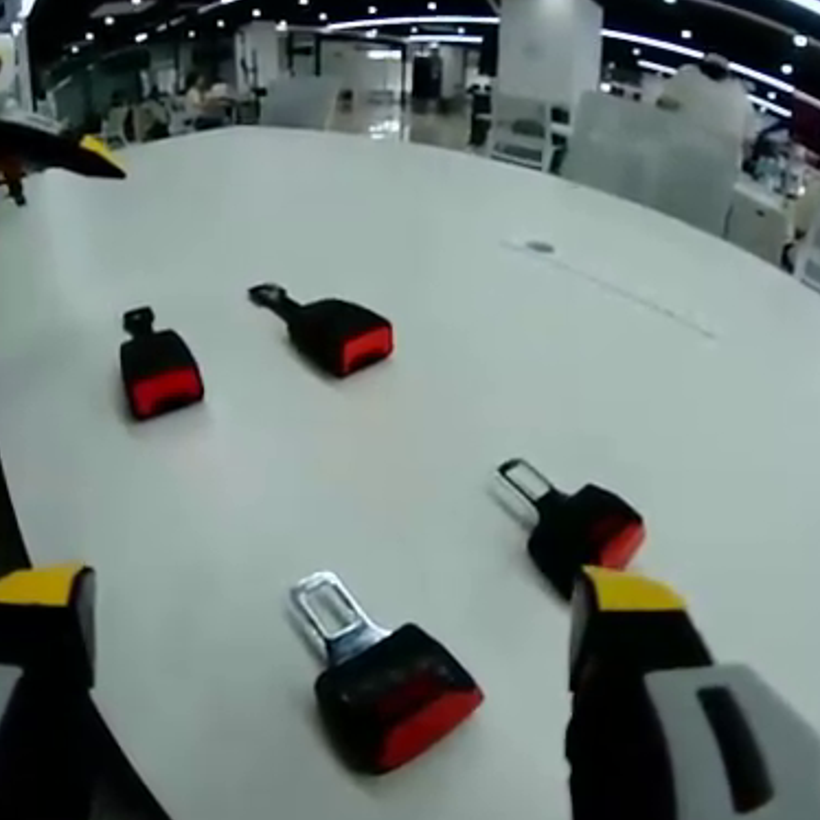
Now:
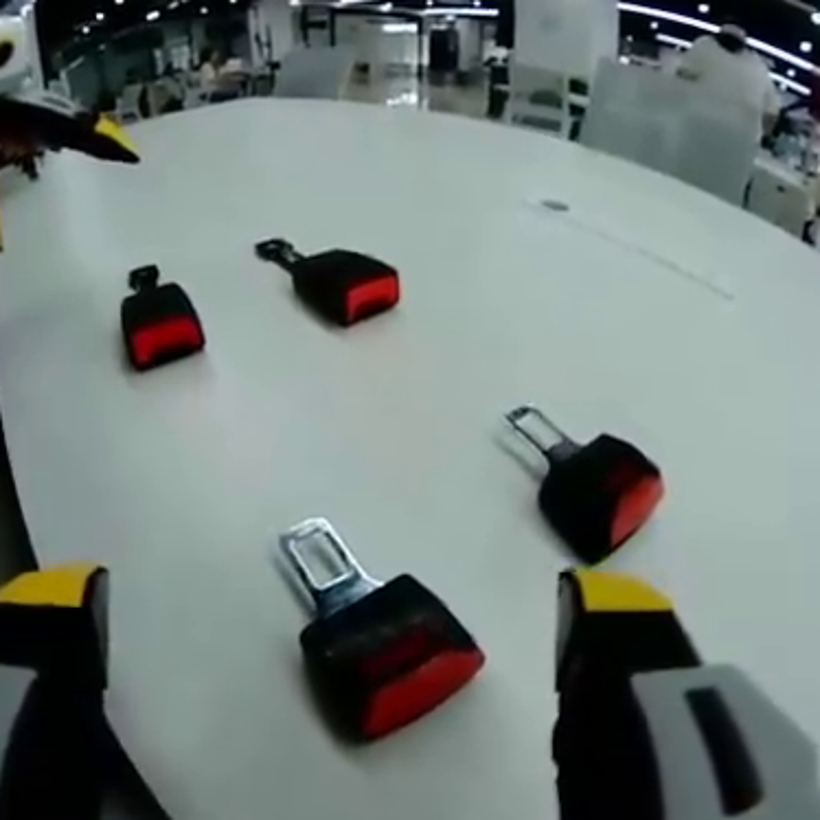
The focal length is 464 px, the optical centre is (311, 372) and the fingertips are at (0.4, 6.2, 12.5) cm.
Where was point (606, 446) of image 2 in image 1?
[591, 495]
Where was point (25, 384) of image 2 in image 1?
[25, 434]
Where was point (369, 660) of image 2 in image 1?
[382, 702]
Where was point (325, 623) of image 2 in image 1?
[337, 670]
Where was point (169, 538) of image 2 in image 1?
[180, 589]
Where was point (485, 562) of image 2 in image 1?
[478, 609]
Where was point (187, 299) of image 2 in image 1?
[185, 347]
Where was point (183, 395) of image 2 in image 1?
[184, 446]
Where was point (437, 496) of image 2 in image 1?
[433, 547]
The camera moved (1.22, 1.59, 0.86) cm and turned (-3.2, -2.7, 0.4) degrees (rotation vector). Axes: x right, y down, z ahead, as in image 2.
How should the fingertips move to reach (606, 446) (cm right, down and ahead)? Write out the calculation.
Same point in image 1: (591, 495)
Lens distortion: too large to triangulate
Estimated depth ~ 17.9 cm
Right of the camera ~ 13.5 cm
Down from the camera ~ 3.4 cm
From the fingertips = (right, down, depth) - fingertips = (13.5, 3.4, 17.9) - (0.4, 6.2, 12.5) = (13.1, -2.8, 5.4) cm
Is that point where the fingertips would close? no
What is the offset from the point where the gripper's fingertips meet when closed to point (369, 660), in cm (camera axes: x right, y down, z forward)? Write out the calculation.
Same point in image 1: (382, 702)
Lens distortion: too large to triangulate
Estimated depth ~ 11.9 cm
Right of the camera ~ 1.7 cm
Down from the camera ~ 8.7 cm
From the fingertips = (right, down, depth) - fingertips = (1.7, 8.7, 11.9) - (0.4, 6.2, 12.5) = (1.3, 2.5, -0.6) cm
Is that point where the fingertips would close? no
